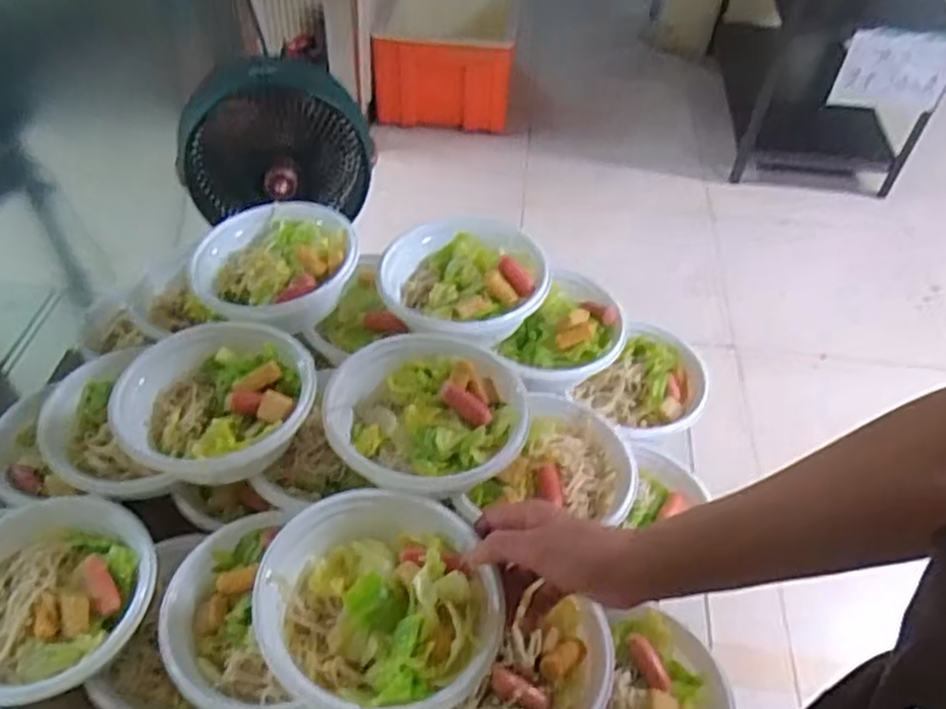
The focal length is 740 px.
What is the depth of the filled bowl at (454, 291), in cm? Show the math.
Opposite edges: (378, 281), (549, 281)
Real size: about 17.3 cm
Size in pixels = 549 - 378 = 171 px
Depth = focal length * real size / size in pixels = 740 * 17.3 / 171 = 74.9 cm
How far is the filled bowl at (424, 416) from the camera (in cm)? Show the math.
Opposite edges: (322, 416), (530, 416)
Real size: about 18.2 cm
Size in pixels = 530 - 322 = 208 px
Depth = focal length * real size / size in pixels = 740 * 18.2 / 208 = 64.8 cm
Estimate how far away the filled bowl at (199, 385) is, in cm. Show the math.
Opposite edges: (108, 403), (313, 403)
Real size: about 17.7 cm
Size in pixels = 313 - 108 = 205 px
Depth = focal length * real size / size in pixels = 740 * 17.7 / 205 = 63.9 cm
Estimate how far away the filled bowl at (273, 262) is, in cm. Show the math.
Opposite edges: (188, 266), (356, 266)
Real size: about 17.0 cm
Size in pixels = 356 - 188 = 168 px
Depth = focal length * real size / size in pixels = 740 * 17.0 / 168 = 74.9 cm
